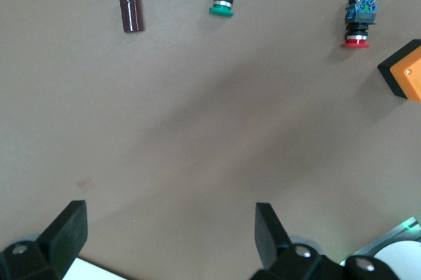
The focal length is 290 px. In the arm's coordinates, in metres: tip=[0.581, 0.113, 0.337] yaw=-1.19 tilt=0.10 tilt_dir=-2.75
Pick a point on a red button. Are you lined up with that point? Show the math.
Red button: at (360, 21)
Where the gripper would land: (183, 95)
Offset right in the image ≈ 0.279 m
Offset up in the image ≈ 0.121 m
Image right, in the arm's axes = (cos(yaw), sin(yaw)) = (cos(-1.19), sin(-1.19)) = (0.372, -0.928)
Image up, in the arm's axes = (-sin(yaw), cos(yaw)) = (0.928, 0.372)
Move = offset right × image right + offset up × image up = 0.279 × (0.372, -0.928) + 0.121 × (0.928, 0.372) = (0.216, -0.214) m
Target = tip + move = (0.581, 0.113) + (0.216, -0.214) = (0.797, -0.101) m
Length of the move = √(0.216² + (-0.214)²) = 0.304 m
Lined up (within 0.02 m)? 0.304 ≥ 0.02, so no
